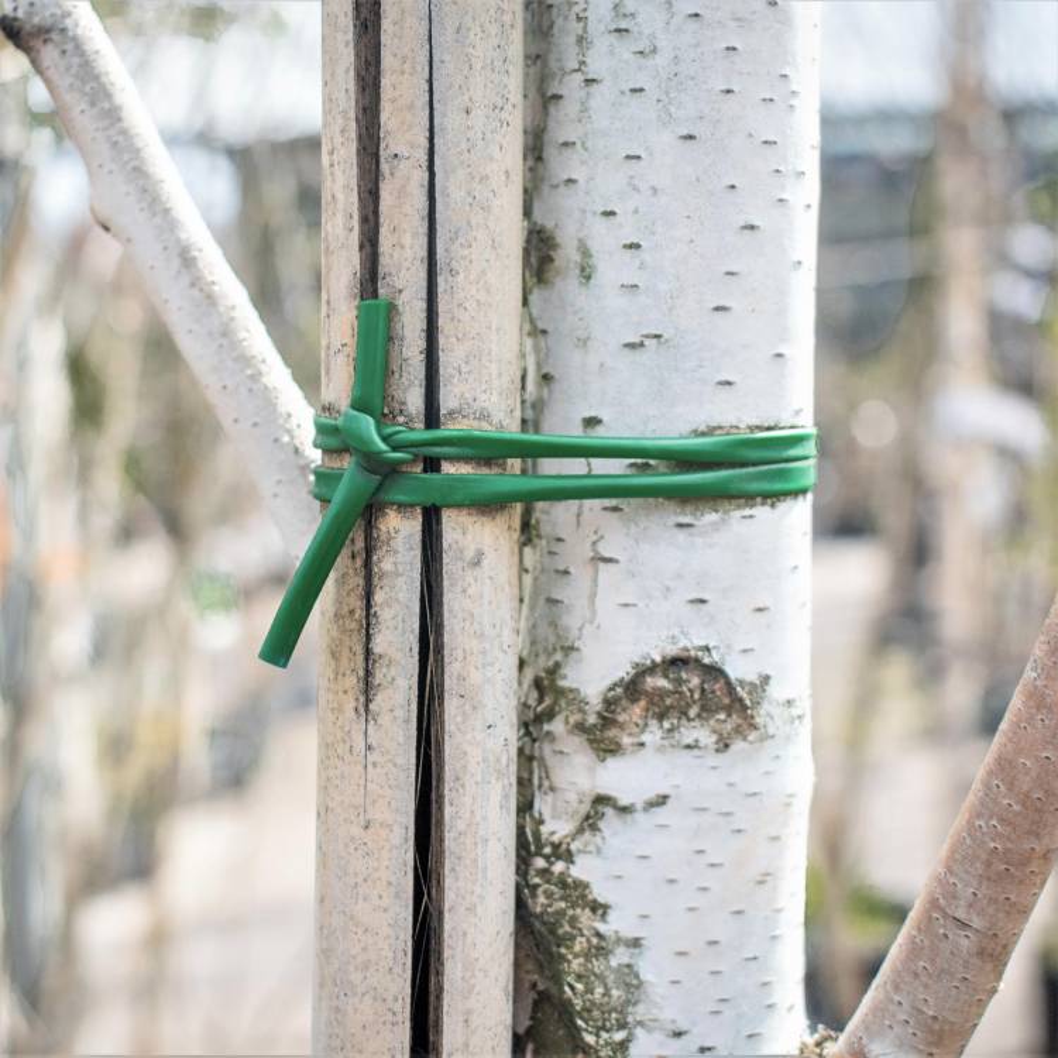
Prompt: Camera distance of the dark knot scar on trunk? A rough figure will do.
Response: Around 552 millimeters.

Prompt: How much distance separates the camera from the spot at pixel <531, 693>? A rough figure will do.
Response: It's about 570 millimeters away.

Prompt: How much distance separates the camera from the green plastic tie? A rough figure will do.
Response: 527 millimeters or so.

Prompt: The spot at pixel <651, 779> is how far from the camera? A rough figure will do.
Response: Depth: 552 millimeters.

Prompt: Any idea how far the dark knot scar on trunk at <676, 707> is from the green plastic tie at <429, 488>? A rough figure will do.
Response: The distance is about 90 millimeters.

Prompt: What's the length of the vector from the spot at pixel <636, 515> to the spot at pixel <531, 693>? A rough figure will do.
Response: Somewhere around 61 millimeters.

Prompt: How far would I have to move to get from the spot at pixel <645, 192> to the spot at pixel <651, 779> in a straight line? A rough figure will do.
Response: My estimate is 155 millimeters.

